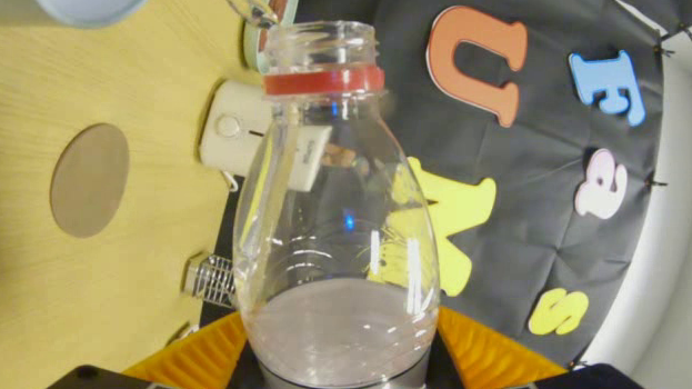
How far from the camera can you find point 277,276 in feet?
0.302

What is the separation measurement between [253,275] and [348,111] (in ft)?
0.184

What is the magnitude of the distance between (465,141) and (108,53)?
0.820 m

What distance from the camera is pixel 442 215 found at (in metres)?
0.875

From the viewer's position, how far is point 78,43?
171 millimetres

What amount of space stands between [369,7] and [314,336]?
907mm

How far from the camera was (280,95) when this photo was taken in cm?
8.9

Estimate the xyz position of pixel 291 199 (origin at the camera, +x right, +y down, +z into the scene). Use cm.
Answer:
(-1.4, 0.2, 9.0)

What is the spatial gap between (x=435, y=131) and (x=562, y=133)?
1.424 feet

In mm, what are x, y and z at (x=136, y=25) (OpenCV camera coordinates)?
(-170, -151, 226)

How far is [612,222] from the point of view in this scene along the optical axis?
1.019 metres

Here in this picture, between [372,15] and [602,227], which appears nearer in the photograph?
[372,15]

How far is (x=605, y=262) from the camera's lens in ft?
3.395

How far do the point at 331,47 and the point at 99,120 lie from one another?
9.48 inches

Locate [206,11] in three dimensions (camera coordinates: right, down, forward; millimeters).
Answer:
(-158, -230, 336)

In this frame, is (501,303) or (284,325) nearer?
(284,325)

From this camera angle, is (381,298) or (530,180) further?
(530,180)

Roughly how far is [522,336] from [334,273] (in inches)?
46.26

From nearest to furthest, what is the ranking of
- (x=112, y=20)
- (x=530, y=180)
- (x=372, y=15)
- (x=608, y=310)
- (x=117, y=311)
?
(x=112, y=20) → (x=117, y=311) → (x=372, y=15) → (x=530, y=180) → (x=608, y=310)

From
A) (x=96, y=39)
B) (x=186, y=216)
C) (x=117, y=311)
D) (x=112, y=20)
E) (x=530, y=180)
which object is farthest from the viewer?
(x=530, y=180)

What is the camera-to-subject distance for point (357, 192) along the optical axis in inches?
3.54

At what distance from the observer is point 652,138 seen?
1034 mm

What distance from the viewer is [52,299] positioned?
0.209 meters
